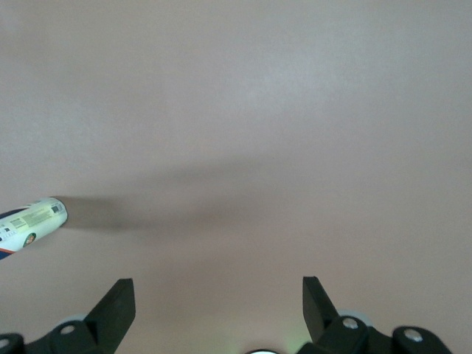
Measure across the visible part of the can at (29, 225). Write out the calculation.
Actual size ≈ 6.8 cm
Endpoints: (20, 207), (36, 239)
Size in pixels = √((36 − 20)² + (239 − 207)²) = 36 px
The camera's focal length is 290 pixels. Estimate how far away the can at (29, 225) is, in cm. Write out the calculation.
Distance from the camera = focal length × actual size / size in pixels = 290 × 6.8 / 36 = 54.8 cm
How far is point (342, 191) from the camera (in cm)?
59.4
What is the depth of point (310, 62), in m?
0.544
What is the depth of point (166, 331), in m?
0.681
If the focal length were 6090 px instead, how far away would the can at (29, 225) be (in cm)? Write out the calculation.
Distance from the camera = focal length × actual size / size in pixels = 6090 × 6.8 / 36 = 1150.3 cm
